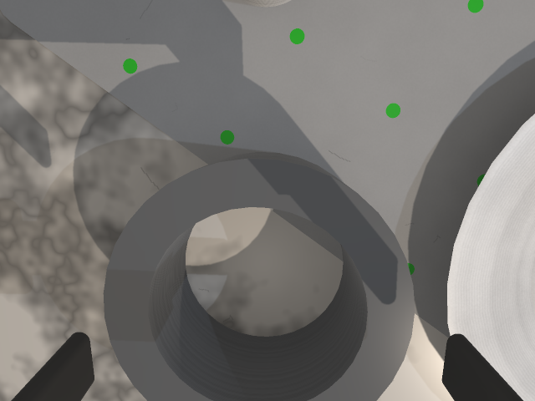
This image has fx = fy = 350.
1. relative position of the roll of tape at (229, 359) wrt fingertips in gripper coords
Answer in mm.
left 17; down 35; forward 45
2. Tell me the distance between the camera and pixel (68, 225). Answer in mm. Number only.
169
3. How big a vertical shift, in the gripper's own frame, aims the gripper at pixel (73, 21)? Answer in mm.
up 109
4. distance from camera to pixel (73, 21)? Answer in mm. Number only.
151
5. Is pixel (124, 329) inside 80 mm of the manipulator's finger tips? Answer yes or no.
yes
6. Operator question: how far should I jog the arm left/right and up/down to center on pixel (68, 225)? Answer in mm.
left 97; up 17
